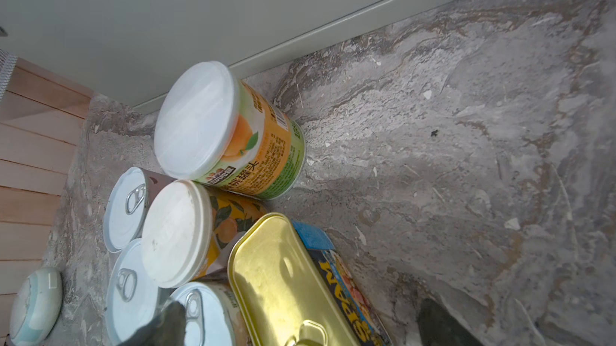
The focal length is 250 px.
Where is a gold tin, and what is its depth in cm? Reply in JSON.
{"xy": [320, 338], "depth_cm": 11.9}
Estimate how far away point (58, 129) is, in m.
0.591
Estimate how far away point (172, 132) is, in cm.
16.2
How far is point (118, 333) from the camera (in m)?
0.191
